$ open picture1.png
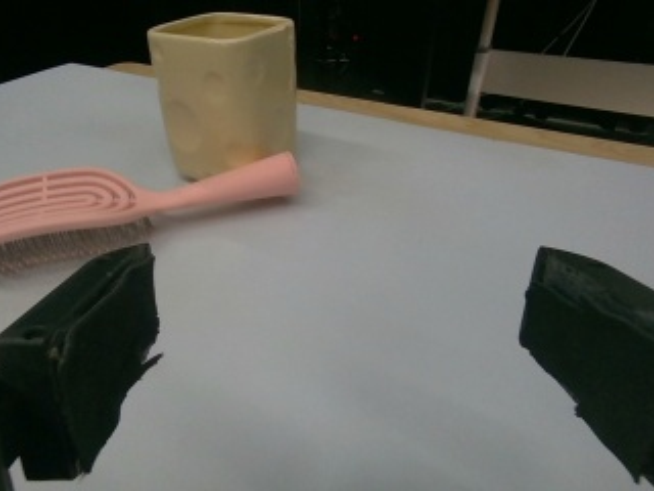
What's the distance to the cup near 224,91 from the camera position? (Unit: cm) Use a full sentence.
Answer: Seen from the camera, the cup near 224,91 lies at a depth of 28.1 centimetres.
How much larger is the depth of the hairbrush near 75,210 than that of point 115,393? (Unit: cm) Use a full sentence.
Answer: The camera's distance to the hairbrush near 75,210 is greater than its distance to point 115,393 by 18.4 centimetres.
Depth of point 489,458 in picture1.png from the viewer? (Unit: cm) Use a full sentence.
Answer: The distance from the camera to point 489,458 in picture1.png is 18.0 centimetres.
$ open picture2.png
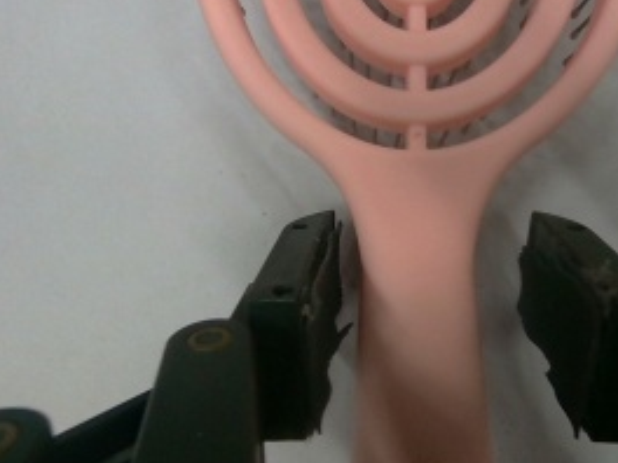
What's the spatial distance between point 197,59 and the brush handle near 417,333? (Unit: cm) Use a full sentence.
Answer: Measured point to point, point 197,59 and the brush handle near 417,333 are 7.9 centimetres apart.
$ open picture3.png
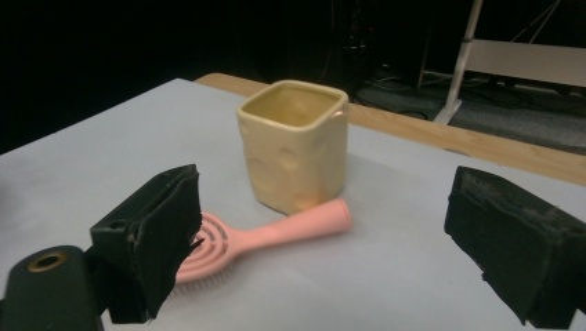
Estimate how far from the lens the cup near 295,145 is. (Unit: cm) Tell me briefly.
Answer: The depth of the cup near 295,145 is 23.9 centimetres.
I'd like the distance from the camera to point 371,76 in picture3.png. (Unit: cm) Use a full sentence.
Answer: The estimated depth of point 371,76 in picture3.png from the camera is 199.6 centimetres.
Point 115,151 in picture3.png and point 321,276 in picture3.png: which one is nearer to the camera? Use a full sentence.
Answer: Of point 115,151 in picture3.png and point 321,276 in picture3.png, the shallower in depth is point 321,276 in picture3.png.
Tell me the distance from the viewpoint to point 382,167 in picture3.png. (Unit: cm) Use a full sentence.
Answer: The distance from the camera to point 382,167 in picture3.png is 35.9 centimetres.
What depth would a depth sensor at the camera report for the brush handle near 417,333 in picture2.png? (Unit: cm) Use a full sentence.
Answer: The range from the camera to the brush handle near 417,333 in picture2.png is 8.3 centimetres.
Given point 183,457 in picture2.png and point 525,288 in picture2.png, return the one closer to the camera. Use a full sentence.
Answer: Between point 183,457 in picture2.png and point 525,288 in picture2.png, the one more in the foreground is point 183,457 in picture2.png.
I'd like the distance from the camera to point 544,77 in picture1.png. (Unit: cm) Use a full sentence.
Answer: From the lens, point 544,77 in picture1.png is about 153.5 centimetres away.
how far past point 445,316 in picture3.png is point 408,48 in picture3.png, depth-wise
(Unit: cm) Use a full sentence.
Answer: The camera's distance to point 408,48 in picture3.png is greater than its distance to point 445,316 in picture3.png by 135.2 centimetres.
